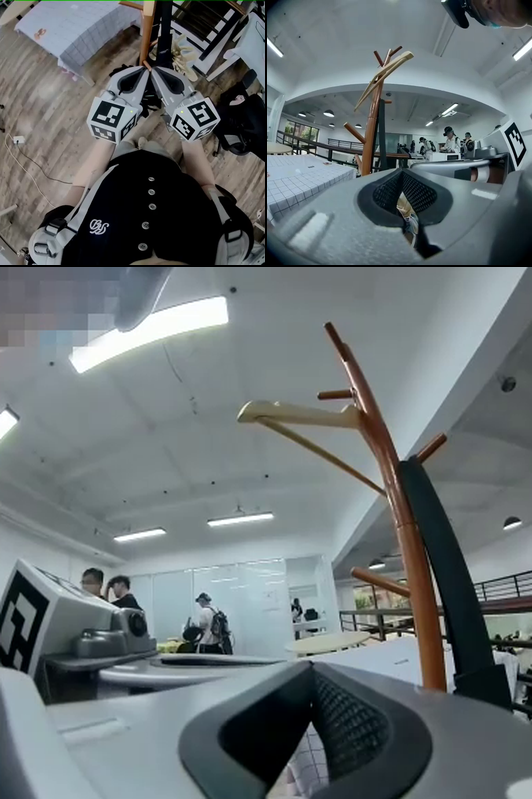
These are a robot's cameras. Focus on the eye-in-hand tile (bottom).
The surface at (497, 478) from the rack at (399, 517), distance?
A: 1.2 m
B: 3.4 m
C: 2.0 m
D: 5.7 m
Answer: D: 5.7 m
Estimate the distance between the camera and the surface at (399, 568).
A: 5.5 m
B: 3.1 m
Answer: A: 5.5 m
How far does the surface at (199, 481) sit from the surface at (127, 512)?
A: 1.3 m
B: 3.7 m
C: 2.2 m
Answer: C: 2.2 m
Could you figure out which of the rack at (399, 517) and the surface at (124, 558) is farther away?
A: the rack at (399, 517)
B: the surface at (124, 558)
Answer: B: the surface at (124, 558)
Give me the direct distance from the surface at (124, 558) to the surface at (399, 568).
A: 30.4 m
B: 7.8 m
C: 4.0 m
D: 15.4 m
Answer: B: 7.8 m
